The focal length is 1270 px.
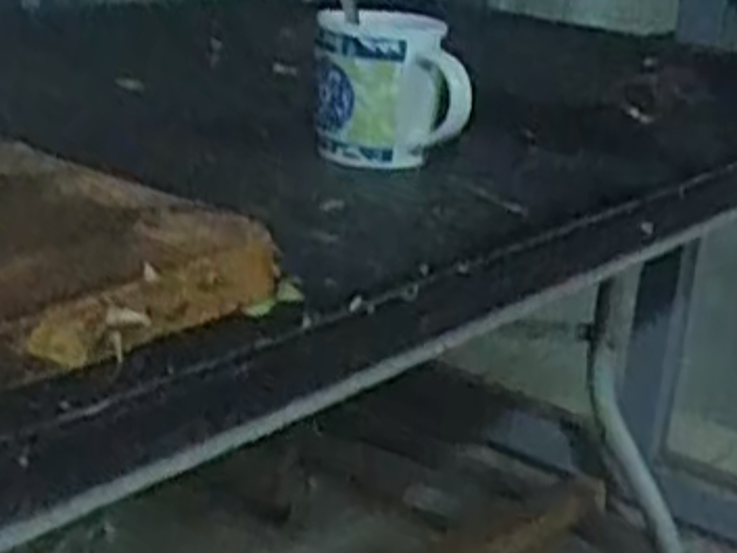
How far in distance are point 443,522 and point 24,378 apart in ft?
4.259

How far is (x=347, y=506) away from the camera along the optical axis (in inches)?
68.49

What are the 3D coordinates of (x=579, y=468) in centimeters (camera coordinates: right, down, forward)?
(28.3, 25.8, 169.6)

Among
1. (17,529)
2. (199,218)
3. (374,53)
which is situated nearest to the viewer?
(17,529)

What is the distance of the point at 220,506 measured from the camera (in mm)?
1765

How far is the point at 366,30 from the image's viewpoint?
2.755 ft

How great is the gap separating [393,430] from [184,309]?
114.2 cm

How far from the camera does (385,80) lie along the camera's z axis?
31.78 inches

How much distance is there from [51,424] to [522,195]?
0.390m

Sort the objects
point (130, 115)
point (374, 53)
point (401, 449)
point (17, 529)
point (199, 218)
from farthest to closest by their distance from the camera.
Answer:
point (401, 449)
point (130, 115)
point (374, 53)
point (199, 218)
point (17, 529)

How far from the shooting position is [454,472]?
168.0 centimetres

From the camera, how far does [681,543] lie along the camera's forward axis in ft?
5.006

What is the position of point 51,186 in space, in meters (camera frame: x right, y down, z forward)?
(-0.156, -0.044, 0.632)

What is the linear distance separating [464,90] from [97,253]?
33.9 cm

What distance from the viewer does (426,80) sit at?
80.7 cm

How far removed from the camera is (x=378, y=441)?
5.485 ft

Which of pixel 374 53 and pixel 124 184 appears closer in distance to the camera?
pixel 124 184

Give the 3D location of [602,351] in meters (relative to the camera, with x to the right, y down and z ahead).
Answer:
(0.246, 0.079, 1.332)

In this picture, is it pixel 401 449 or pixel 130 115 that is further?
pixel 401 449

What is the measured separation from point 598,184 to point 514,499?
927 mm

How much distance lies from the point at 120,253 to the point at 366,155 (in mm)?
326

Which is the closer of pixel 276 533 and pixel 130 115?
pixel 130 115

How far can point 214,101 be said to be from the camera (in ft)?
3.195
